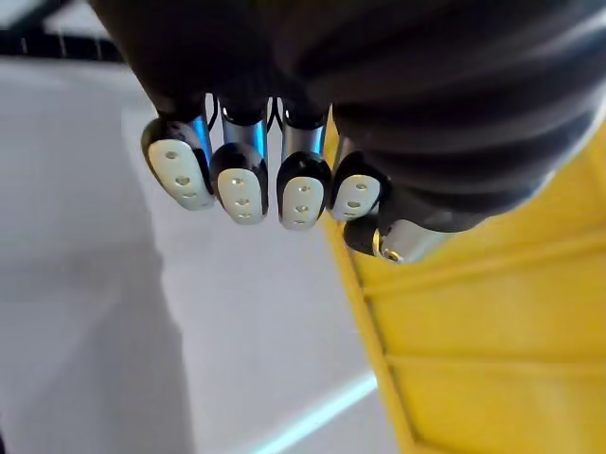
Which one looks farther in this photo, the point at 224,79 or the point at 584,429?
the point at 584,429

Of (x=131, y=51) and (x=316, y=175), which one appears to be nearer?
(x=131, y=51)

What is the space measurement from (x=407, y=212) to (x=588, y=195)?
0.075 metres

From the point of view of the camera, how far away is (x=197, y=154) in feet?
0.309

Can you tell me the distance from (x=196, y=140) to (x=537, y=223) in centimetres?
14.3

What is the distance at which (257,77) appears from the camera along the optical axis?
0.061 metres

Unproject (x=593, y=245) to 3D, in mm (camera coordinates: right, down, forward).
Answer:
(118, 3, 117)

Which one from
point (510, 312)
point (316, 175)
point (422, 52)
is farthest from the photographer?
point (510, 312)

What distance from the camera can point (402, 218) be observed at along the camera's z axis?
9.1 centimetres

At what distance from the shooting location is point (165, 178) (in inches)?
3.90

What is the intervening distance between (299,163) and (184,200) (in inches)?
1.86

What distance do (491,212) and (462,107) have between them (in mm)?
32

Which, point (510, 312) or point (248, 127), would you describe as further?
point (510, 312)

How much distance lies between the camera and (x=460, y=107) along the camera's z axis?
0.156 ft

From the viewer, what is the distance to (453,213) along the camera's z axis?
0.075m

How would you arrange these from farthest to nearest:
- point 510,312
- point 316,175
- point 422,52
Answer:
point 510,312 → point 316,175 → point 422,52

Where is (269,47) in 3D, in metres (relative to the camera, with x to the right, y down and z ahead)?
(-0.007, -0.035, 0.053)

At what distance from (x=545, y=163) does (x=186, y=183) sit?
101mm

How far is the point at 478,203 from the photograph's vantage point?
0.217ft

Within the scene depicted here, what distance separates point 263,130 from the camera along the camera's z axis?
0.382ft

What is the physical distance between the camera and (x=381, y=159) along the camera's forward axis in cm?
6.4

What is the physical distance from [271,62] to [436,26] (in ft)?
0.099

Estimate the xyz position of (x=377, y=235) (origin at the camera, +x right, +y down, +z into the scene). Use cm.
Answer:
(2.6, 0.0, 10.9)
